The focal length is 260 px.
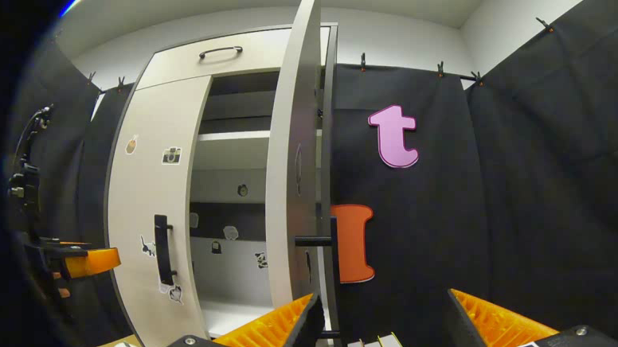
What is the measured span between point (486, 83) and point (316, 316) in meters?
1.269

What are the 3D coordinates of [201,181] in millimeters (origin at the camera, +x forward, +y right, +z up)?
(812, -370, -29)

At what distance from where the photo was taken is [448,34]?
1.848m

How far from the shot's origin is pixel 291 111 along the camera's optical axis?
0.197 meters

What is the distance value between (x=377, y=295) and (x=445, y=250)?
0.318 m

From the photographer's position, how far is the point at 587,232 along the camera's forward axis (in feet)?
1.158

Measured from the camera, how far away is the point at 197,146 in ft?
1.836

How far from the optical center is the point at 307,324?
11.5cm

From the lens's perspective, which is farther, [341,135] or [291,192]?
[341,135]

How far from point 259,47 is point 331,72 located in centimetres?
20.4

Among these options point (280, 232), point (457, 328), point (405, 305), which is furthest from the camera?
point (405, 305)

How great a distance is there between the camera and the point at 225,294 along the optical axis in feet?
2.349

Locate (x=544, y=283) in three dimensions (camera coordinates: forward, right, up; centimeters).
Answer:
(46.8, 70.0, -40.8)

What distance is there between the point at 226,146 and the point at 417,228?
700mm

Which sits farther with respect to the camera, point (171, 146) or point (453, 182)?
point (453, 182)

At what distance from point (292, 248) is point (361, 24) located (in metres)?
2.344

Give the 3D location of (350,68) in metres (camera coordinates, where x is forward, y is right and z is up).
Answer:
(1.049, 0.158, 0.537)

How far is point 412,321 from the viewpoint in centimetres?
71.7

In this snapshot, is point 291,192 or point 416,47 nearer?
point 291,192

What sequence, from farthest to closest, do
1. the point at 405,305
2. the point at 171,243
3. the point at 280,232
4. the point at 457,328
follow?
1. the point at 405,305
2. the point at 171,243
3. the point at 280,232
4. the point at 457,328

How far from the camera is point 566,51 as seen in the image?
40.4 cm

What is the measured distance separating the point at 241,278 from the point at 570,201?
104.0 centimetres

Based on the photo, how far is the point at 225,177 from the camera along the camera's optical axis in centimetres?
81.1
